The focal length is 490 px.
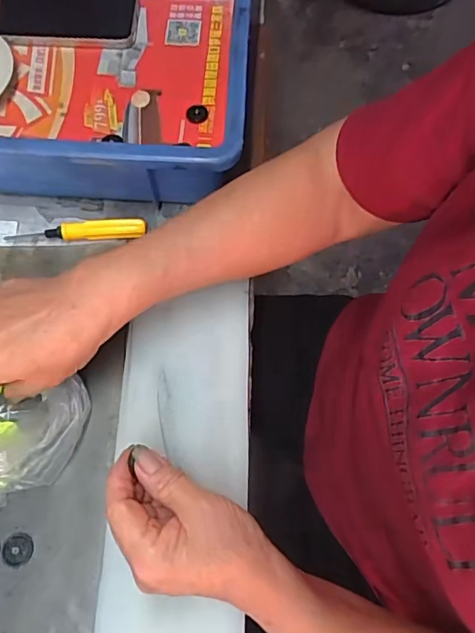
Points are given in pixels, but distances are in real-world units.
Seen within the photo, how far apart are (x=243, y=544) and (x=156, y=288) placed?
0.537 feet

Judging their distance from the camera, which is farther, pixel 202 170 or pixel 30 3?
pixel 30 3

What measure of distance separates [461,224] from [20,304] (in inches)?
10.34

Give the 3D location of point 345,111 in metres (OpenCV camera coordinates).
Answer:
(0.274, -0.520, 1.295)

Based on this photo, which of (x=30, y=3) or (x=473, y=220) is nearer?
(x=473, y=220)

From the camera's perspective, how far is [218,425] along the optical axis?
35.5cm

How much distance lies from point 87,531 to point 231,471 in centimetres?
10.6

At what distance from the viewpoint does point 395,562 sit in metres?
0.338

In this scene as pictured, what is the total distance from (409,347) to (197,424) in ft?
0.510

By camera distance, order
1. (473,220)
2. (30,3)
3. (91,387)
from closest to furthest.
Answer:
(473,220) < (91,387) < (30,3)

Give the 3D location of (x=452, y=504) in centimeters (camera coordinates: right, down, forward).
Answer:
(11.5, 10.1, 26.3)

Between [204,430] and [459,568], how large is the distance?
17.7 cm

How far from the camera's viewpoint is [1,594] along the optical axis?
0.310 m

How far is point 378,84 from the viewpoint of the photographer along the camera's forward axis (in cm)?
130.6

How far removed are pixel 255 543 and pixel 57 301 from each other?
0.188 metres

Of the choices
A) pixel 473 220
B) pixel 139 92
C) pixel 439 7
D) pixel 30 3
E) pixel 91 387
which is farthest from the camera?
pixel 439 7

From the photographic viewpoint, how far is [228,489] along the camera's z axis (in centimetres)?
33.2

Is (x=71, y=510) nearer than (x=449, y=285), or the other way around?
(x=449, y=285)

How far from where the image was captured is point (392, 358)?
313mm

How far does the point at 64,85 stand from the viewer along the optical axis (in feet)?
1.571

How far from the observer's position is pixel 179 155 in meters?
0.360

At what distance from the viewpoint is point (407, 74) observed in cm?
128.2

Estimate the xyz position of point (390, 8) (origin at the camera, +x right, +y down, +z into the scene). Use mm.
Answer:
(417, -842, 1409)
